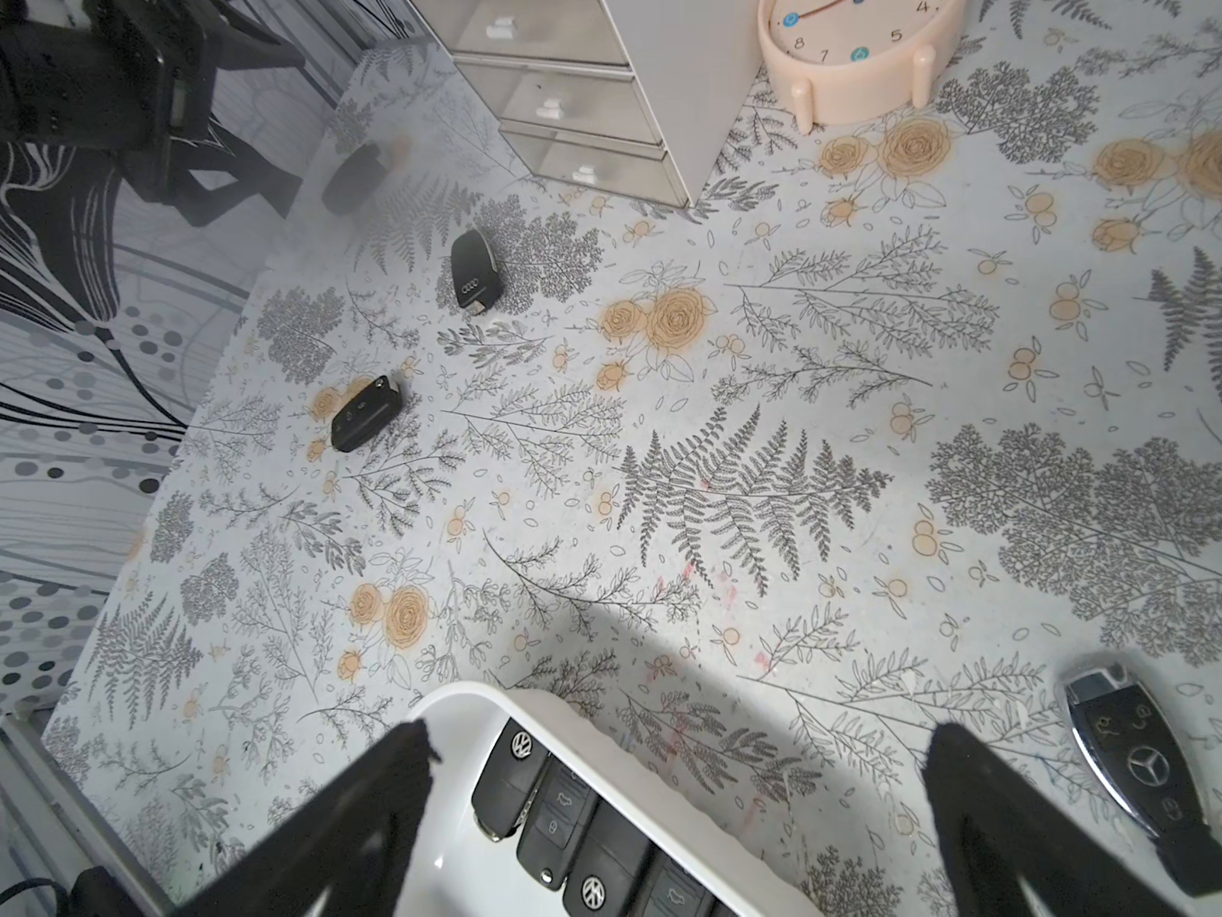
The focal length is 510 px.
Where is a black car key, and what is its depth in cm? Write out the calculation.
Pixel: (564, 804)
Edges: (527, 813), (583, 835)
Size in pixels = sqrt((583 - 527)^2 + (835 - 813)^2) = 60 px
Actual size: about 3.2 cm
Depth = focal length * actual size / size in pixels = 510 * 3.2 / 60 = 27.2 cm
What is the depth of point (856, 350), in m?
0.293
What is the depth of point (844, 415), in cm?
28.6
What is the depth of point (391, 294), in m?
0.450
